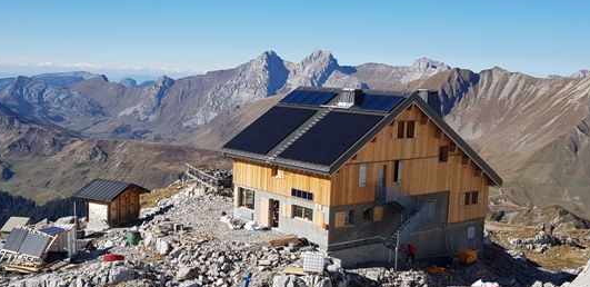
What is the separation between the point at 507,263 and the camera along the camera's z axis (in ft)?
156

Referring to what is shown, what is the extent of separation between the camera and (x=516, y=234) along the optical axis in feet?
228

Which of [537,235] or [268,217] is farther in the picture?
[537,235]

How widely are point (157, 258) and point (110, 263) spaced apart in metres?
6.26

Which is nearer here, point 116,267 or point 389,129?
point 116,267

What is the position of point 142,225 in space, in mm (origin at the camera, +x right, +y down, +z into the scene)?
(-10409, 5582, 43140)

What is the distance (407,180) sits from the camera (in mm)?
40747

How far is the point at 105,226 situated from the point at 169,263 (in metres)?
11.3

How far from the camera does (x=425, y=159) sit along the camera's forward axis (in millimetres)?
41678

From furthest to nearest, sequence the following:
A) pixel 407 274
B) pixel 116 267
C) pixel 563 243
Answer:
pixel 563 243
pixel 407 274
pixel 116 267

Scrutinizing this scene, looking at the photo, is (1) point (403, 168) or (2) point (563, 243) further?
(2) point (563, 243)

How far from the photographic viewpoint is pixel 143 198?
65.7 metres

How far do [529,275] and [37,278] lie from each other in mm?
34405

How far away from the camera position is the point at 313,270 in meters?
31.2

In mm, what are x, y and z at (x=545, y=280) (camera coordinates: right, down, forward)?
(17429, 9620, 45832)

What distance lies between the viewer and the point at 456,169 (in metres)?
43.6

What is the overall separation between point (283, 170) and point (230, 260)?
26.7ft

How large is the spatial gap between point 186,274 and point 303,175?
33.3ft

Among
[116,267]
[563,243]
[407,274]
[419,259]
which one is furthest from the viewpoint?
[563,243]

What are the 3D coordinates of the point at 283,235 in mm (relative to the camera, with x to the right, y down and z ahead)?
(-681, 5576, 38871)

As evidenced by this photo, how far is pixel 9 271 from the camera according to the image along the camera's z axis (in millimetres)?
34018

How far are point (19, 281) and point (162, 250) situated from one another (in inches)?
352

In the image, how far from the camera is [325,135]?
129ft
